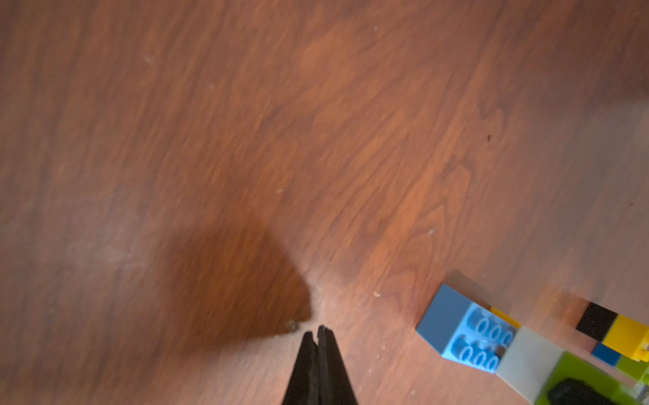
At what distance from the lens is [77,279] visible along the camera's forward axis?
0.06 m

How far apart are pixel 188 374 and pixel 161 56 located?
3.89 inches

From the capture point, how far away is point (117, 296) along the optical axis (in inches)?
2.71

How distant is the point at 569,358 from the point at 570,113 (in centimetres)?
13.0

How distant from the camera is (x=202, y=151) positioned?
2.70 inches

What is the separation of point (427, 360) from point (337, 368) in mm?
108

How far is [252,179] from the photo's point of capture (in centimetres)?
7.6

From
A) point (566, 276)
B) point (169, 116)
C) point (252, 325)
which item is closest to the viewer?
point (169, 116)

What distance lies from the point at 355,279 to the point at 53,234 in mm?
101

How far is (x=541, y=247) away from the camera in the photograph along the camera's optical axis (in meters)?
0.17

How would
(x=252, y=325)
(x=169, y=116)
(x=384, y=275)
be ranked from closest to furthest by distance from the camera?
(x=169, y=116), (x=252, y=325), (x=384, y=275)

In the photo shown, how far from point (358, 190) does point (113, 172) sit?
0.259ft

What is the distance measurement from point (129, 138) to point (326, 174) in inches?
2.36

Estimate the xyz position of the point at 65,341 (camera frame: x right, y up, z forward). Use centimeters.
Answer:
(-7.5, -3.7, 6.6)

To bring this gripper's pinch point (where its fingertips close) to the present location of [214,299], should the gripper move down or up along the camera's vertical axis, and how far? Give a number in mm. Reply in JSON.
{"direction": "up", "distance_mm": 19}

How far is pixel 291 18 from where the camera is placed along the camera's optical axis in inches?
2.74

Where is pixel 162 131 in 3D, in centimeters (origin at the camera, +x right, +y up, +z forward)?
(-4.4, 1.9, 6.4)

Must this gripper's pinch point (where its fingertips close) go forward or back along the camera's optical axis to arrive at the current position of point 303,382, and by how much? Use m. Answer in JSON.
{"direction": "back", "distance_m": 0.030}

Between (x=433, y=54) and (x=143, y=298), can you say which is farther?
(x=433, y=54)

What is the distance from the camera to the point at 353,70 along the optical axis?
8.1cm

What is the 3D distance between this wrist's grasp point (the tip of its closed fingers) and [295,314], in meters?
0.01

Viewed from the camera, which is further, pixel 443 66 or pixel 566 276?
pixel 566 276

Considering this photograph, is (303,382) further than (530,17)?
No

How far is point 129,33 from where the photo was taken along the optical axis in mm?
57

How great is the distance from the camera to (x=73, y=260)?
63mm

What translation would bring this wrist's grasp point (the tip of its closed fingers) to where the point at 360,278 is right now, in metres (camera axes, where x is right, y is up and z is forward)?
(0.018, 0.018, 0.010)

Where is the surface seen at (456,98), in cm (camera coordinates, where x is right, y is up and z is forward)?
(6.1, 4.5, 10.2)
